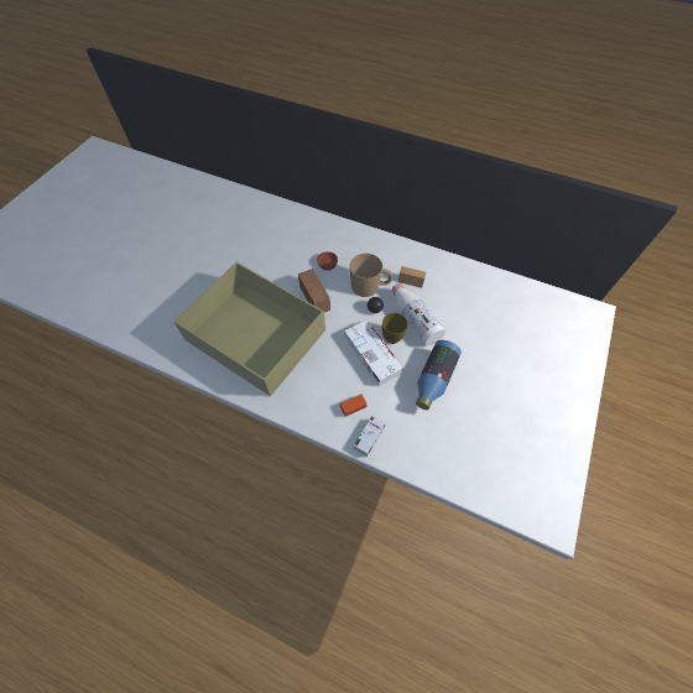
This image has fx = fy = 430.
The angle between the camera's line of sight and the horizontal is 59 deg.
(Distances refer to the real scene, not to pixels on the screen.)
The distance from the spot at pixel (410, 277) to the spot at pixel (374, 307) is 5.1 inches.
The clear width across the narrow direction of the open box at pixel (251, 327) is 7.8 inches.
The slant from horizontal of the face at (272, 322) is 0 deg.
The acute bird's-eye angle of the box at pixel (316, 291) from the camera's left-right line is 64 deg.
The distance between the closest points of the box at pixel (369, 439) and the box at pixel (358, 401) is 1.1 inches.
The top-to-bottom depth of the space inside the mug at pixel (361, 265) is 2.7 inches.
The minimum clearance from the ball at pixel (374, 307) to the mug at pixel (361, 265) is 0.8 inches.
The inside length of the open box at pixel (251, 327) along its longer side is 9.8 inches.
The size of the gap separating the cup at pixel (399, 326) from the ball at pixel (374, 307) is 1.6 inches.
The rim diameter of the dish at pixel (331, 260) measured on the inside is 1.9 inches.
